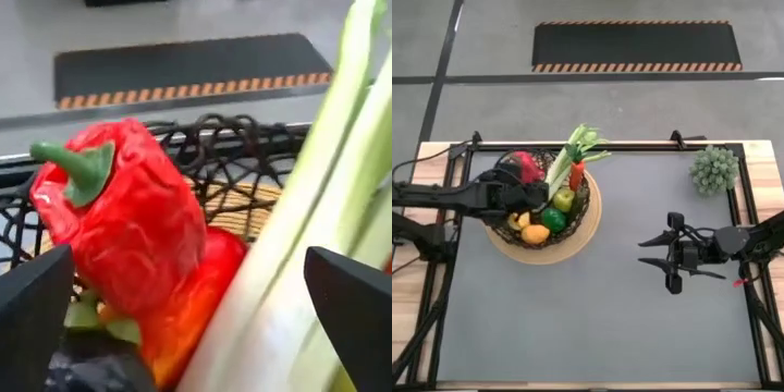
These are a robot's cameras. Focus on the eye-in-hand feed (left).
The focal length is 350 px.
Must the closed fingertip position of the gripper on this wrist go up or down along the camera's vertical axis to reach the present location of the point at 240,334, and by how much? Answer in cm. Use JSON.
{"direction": "down", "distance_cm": 4.3}

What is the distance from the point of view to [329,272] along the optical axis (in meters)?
0.097

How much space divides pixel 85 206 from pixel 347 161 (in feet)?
0.399

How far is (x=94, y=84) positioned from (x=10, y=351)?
5.977 ft

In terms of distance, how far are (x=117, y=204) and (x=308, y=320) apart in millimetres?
102

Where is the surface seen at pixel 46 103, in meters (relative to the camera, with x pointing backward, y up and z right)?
(-1.615, 0.439, -0.714)

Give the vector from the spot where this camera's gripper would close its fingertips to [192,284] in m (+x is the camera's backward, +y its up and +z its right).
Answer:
(-0.060, -0.023, -0.001)

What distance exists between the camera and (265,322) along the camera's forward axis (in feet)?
0.528

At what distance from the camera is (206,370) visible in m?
0.161

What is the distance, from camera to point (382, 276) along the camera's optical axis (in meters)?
0.088

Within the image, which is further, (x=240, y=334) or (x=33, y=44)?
(x=33, y=44)

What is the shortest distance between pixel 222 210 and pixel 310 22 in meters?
2.407

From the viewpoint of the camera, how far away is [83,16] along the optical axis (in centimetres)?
212.2

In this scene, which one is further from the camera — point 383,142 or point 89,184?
point 383,142

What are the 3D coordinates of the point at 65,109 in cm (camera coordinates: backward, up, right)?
(-159.9, 40.6, -61.1)

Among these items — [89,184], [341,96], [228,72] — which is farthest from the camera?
[228,72]

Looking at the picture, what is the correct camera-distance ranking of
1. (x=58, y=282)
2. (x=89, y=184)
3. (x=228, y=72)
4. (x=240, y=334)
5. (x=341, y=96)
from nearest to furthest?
(x=58, y=282) → (x=89, y=184) → (x=240, y=334) → (x=341, y=96) → (x=228, y=72)

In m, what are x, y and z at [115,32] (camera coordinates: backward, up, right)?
(-2.045, 0.968, -0.476)

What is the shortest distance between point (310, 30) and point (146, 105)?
1.215 meters

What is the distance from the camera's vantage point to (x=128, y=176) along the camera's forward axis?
0.125 meters

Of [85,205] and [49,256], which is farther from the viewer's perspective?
[85,205]

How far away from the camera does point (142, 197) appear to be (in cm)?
12.7

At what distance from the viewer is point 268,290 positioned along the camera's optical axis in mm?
167

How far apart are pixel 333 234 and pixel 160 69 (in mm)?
1830

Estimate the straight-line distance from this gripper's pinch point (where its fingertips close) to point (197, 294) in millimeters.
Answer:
66

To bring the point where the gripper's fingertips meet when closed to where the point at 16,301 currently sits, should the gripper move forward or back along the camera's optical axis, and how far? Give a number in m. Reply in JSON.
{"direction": "back", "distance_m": 0.042}

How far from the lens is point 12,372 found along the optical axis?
0.068 metres
